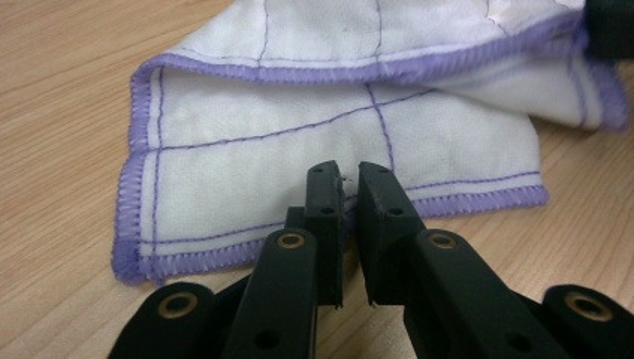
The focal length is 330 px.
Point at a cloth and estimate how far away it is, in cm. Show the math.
Location: (401, 84)
Opposite edges: (130, 154), (595, 61)
Size in pixels = √((595 - 130)² + (154 - 61)²) = 474 px
Physical size ≈ 17.0 cm
Distance = focal length · physical size / size in pixels = 330 · 17.0 / 474 = 11.8 cm
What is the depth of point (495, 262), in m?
0.10
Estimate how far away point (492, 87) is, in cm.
11.8
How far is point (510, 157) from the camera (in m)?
0.12
